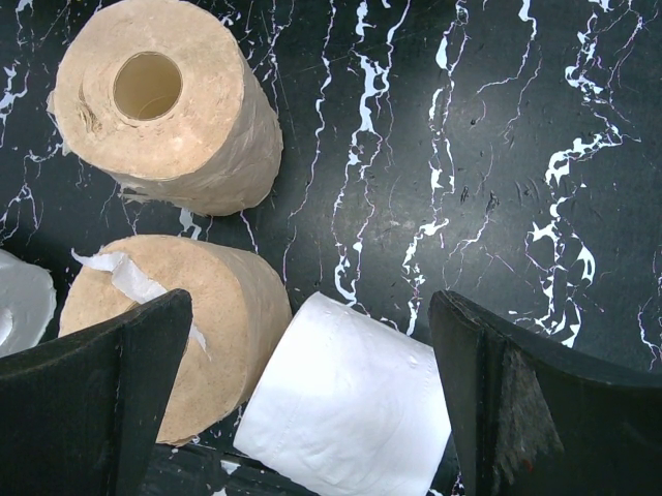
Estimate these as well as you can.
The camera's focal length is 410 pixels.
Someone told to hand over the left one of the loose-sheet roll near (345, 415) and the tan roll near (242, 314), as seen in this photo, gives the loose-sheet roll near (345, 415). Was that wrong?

yes

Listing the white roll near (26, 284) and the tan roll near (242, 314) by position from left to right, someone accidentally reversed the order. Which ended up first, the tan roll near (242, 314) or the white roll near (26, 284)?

the tan roll

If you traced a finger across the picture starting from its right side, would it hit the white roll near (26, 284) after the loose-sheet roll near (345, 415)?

yes

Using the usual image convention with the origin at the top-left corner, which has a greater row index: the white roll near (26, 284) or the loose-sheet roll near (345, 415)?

the loose-sheet roll

